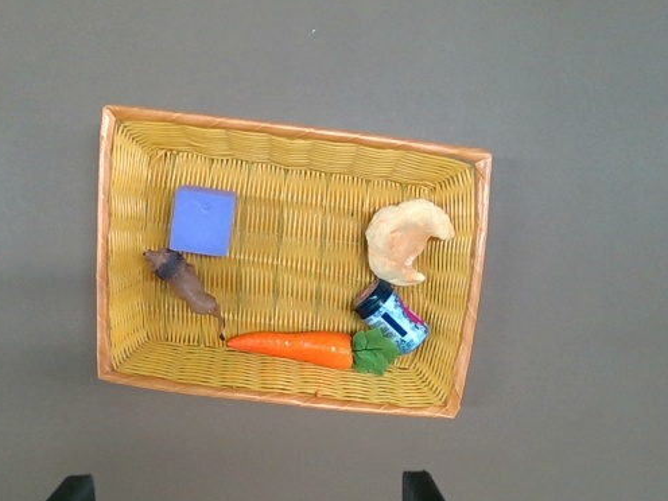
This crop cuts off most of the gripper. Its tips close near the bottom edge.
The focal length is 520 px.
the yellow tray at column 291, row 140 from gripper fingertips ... 41 cm.
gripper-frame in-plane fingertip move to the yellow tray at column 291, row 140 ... Right: 2 cm; up: 17 cm.
